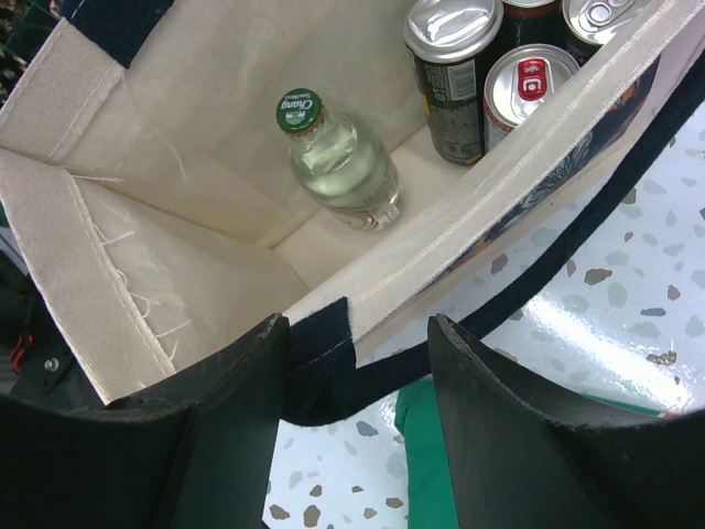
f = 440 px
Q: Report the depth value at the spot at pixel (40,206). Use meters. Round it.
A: About 0.18 meters
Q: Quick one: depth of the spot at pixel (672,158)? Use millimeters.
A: About 331 millimeters
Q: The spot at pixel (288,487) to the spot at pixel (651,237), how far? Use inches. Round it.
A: About 14 inches
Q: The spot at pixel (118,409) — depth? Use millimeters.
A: About 68 millimeters
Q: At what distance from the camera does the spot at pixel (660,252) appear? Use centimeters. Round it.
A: About 32 centimeters
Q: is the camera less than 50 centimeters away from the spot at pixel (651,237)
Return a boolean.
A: True
